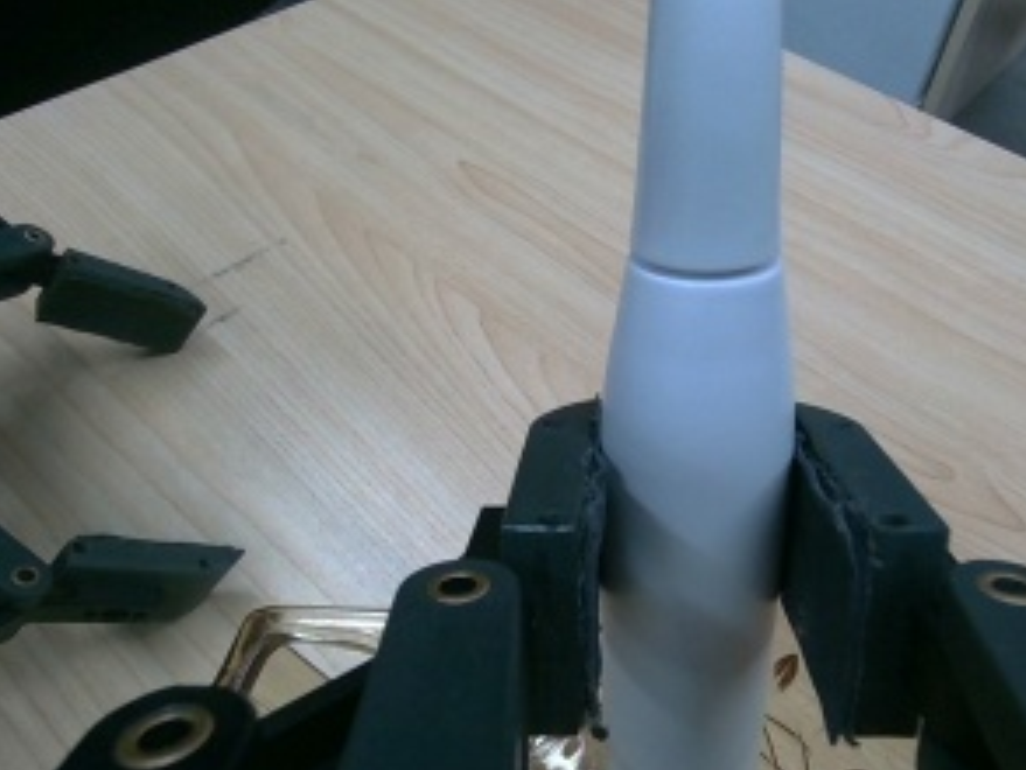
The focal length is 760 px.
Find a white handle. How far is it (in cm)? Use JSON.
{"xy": [698, 400], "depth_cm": 8.6}
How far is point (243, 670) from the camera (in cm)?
18.8
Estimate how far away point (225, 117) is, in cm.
32.4
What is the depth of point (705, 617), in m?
0.095
